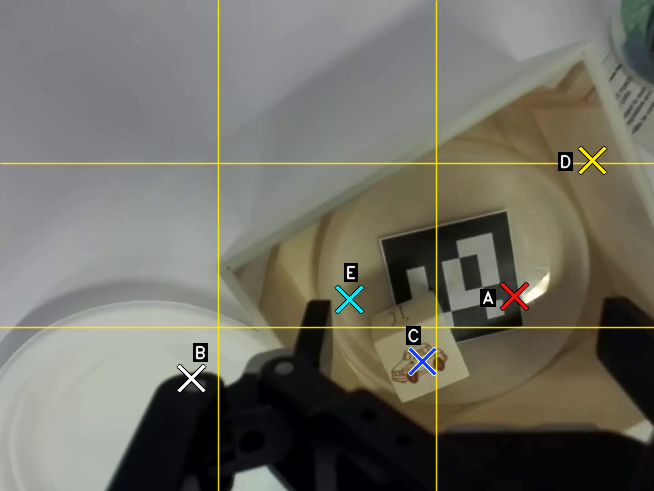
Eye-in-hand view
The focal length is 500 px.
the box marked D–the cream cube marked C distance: 0.101 meters
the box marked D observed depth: 0.176 meters
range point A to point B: 0.146 meters
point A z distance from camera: 0.209 meters
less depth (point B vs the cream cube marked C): point B
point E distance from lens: 0.213 meters
